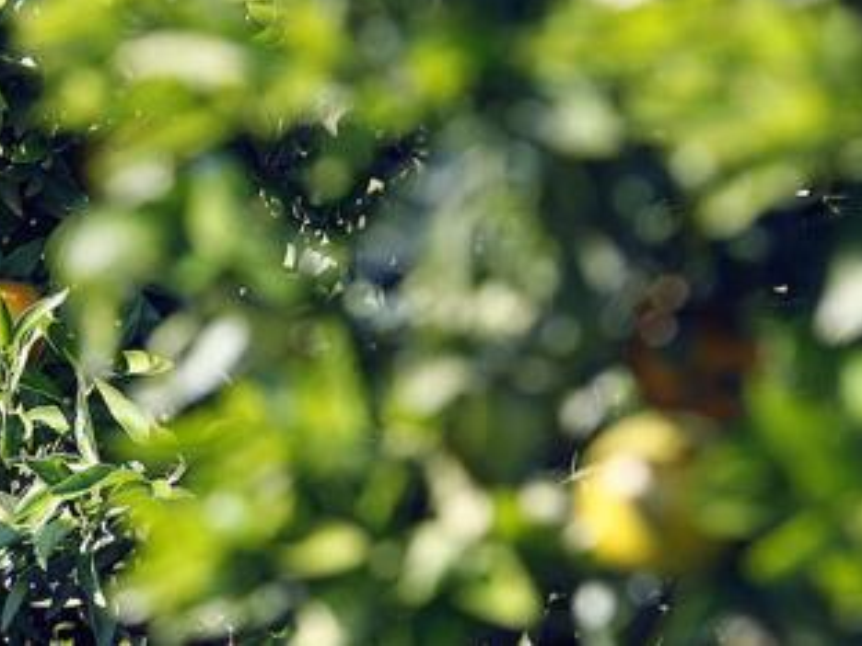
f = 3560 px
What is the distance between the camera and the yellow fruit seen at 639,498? 4.9 ft
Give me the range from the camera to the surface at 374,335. 5.2 ft
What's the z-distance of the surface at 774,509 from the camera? 4.7 ft
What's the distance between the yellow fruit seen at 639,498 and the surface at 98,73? 1.0 ft
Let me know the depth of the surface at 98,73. 5.2 ft
